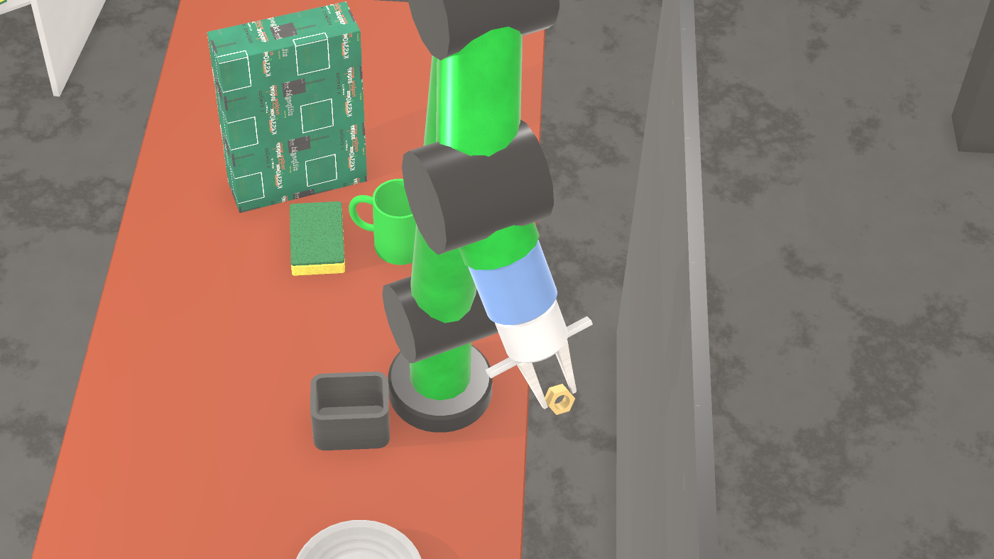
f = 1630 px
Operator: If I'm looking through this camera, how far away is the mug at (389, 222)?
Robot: about 217 centimetres
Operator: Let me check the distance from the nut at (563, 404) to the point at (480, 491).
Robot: about 37 centimetres
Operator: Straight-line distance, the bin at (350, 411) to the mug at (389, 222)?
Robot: about 27 centimetres
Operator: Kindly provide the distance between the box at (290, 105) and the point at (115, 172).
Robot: about 140 centimetres
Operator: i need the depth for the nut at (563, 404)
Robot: about 166 centimetres
